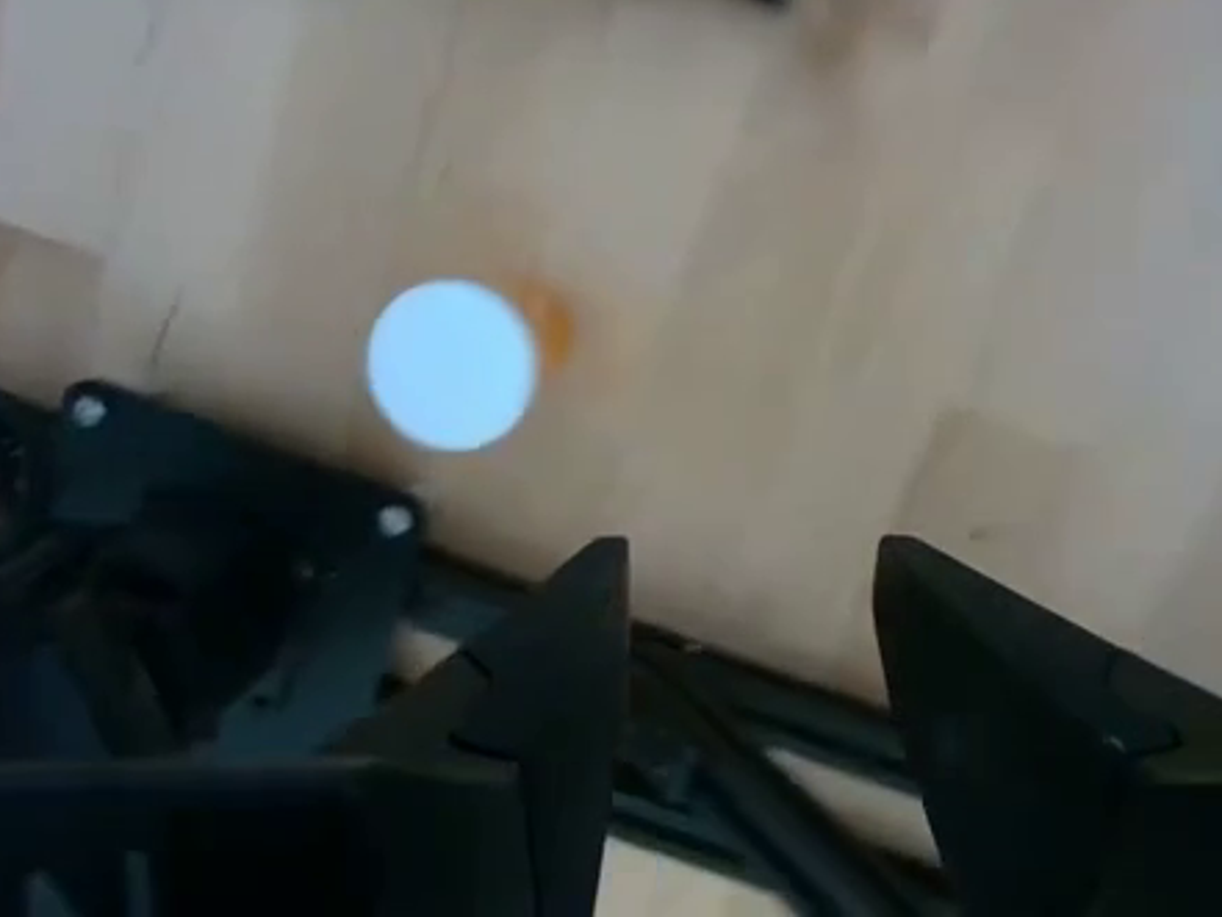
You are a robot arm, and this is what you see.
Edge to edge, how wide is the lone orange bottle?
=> Around 1.7 inches across.
